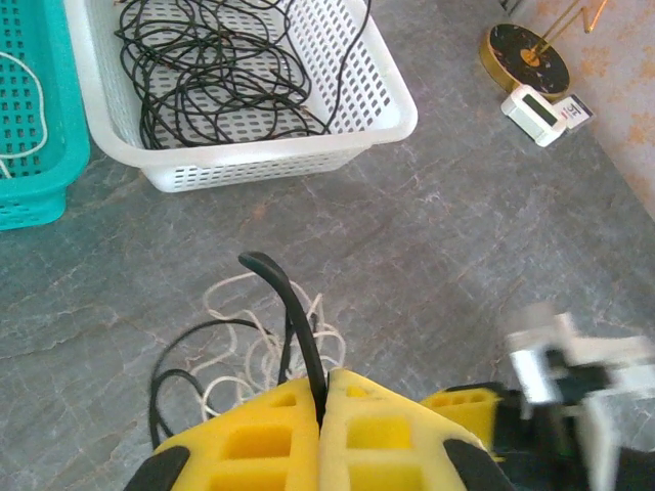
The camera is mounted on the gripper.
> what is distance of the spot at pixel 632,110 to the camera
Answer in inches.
roughly 24.6 inches
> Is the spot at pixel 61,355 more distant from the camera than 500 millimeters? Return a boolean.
false
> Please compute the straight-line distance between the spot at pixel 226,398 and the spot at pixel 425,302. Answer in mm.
roughly 211 millimeters
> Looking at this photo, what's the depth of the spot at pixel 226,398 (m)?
roughly 0.315 meters
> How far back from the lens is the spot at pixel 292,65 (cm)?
roughly 47.5 centimeters
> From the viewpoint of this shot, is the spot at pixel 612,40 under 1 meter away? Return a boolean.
true
